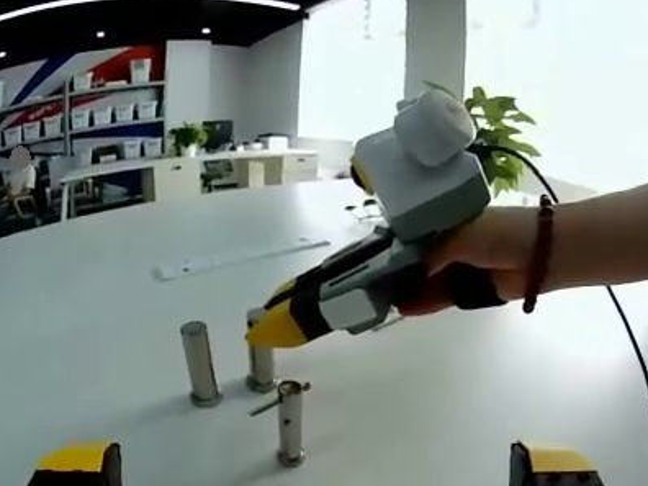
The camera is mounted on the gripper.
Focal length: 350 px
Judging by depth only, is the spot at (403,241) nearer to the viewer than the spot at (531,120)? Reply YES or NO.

YES

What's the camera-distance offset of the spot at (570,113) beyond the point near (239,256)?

roughly 1301mm

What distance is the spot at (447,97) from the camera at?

roughly 171mm

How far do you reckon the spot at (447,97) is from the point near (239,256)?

roughly 426mm

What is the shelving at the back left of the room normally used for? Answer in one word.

Storage

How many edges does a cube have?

Twelve edges

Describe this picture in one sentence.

A hand wearing a dark red beaded bracelet holds a grey and yellow gripper device over a white table with three metal cylinders, in a bright office with shelves and plants behind.

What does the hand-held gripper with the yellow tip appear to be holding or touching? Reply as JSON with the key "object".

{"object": "metal cylinder"}

